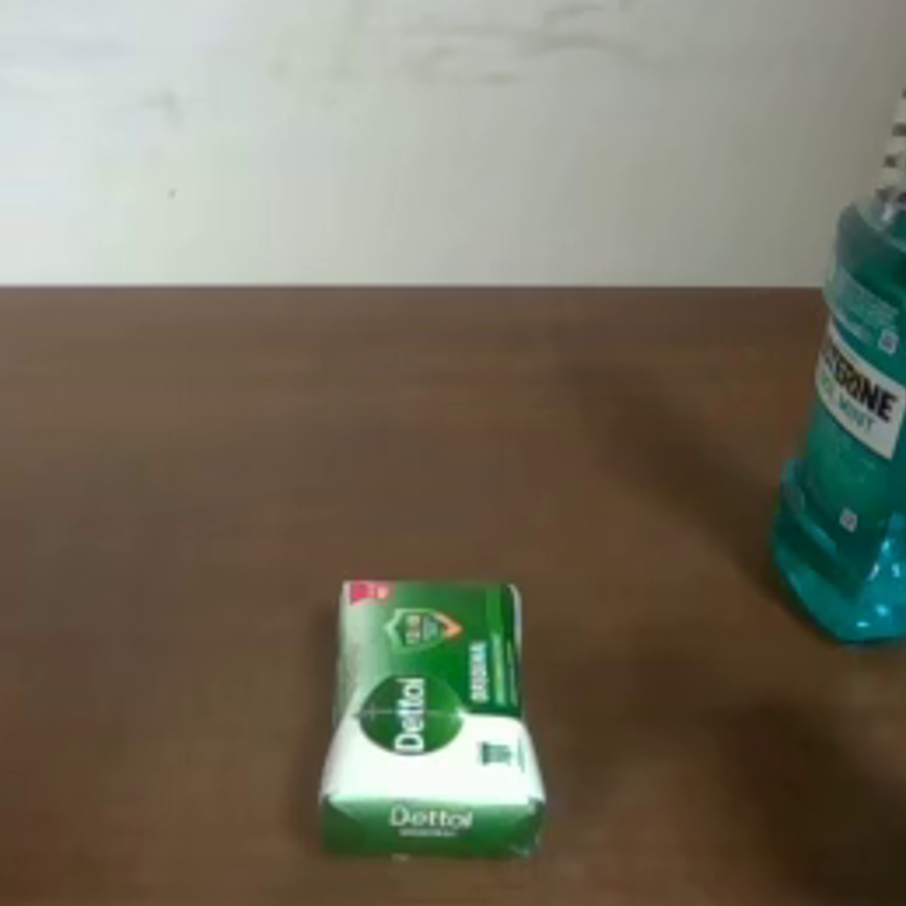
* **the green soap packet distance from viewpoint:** 28.5cm.
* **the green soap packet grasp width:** 4.9cm.
